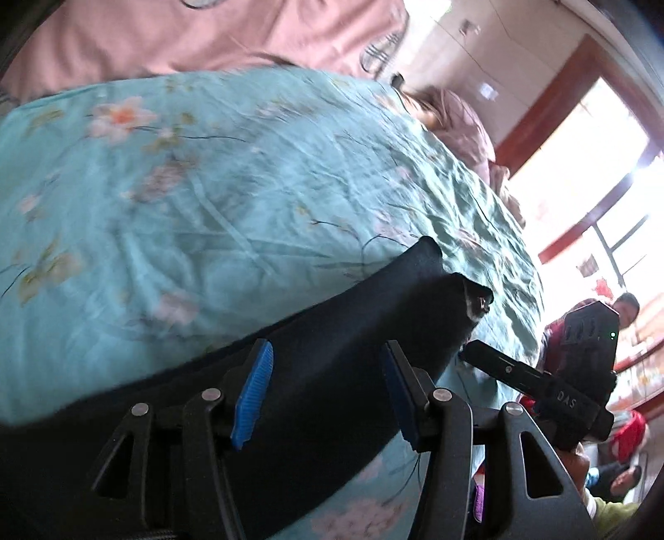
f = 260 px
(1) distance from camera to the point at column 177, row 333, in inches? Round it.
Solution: 7 inches
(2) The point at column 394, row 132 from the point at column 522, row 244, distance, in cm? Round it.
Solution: 36 centimeters
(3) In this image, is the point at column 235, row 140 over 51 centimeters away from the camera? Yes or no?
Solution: no
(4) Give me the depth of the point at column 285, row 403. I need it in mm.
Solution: 160 millimeters
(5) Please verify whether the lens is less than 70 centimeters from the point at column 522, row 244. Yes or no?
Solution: yes
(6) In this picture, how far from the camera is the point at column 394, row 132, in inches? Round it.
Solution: 18 inches
